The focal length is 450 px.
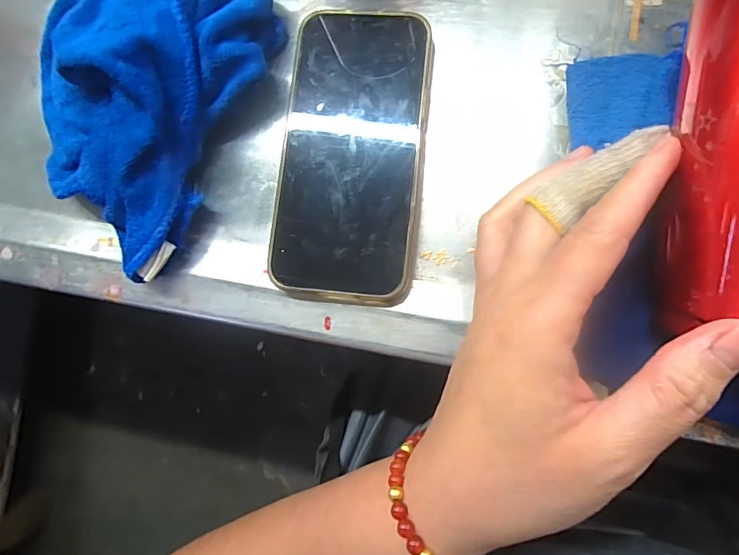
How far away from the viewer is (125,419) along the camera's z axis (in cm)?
104.6

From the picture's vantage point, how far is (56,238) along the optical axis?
0.297 meters

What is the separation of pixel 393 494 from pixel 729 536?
0.734 feet

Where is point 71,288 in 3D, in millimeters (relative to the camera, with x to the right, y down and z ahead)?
(-171, 5, 290)

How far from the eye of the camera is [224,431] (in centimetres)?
103.4

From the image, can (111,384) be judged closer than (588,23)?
No

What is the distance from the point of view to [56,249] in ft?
0.964

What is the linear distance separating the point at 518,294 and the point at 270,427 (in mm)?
942

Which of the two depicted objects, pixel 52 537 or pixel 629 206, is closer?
pixel 629 206

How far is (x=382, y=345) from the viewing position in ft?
0.808

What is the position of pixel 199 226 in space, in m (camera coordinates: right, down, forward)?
(-0.096, -0.031, 0.274)

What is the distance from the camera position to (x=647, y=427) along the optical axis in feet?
0.439

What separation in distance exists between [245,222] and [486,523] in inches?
7.90

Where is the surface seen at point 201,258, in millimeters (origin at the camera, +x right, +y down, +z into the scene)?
(-96, -12, 280)

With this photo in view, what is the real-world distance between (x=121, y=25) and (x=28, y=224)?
14.2 centimetres

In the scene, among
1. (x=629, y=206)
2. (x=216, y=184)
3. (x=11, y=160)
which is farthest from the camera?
(x=11, y=160)

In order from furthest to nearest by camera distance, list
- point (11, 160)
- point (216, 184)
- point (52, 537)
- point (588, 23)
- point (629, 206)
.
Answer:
point (52, 537)
point (11, 160)
point (216, 184)
point (588, 23)
point (629, 206)

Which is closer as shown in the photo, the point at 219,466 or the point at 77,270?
the point at 77,270

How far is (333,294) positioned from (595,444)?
0.148 m

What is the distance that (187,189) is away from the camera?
267mm

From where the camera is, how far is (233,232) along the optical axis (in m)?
0.279

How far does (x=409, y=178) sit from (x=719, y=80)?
0.140 meters

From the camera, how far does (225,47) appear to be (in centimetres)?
23.7
